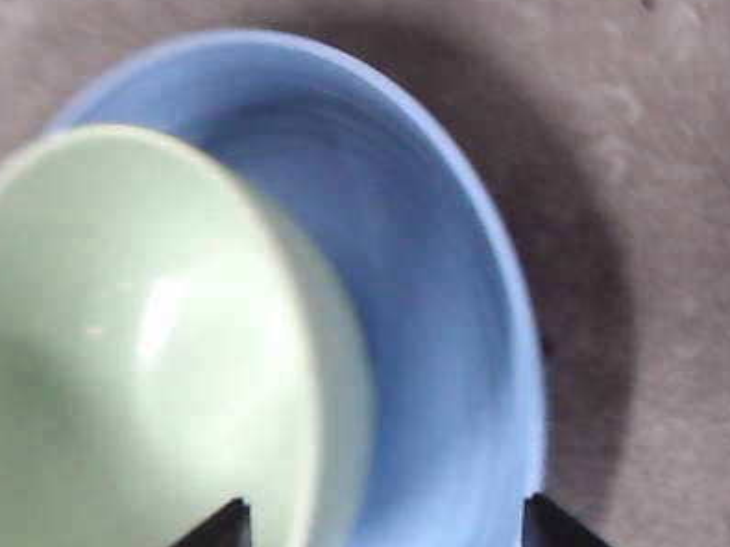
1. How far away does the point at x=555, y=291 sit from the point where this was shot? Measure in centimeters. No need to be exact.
19 centimeters
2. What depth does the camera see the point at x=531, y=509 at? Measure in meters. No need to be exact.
0.11 meters
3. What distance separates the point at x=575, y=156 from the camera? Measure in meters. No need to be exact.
0.19 meters
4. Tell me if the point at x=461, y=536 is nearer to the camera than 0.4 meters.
yes
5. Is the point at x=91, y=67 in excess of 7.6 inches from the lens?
yes
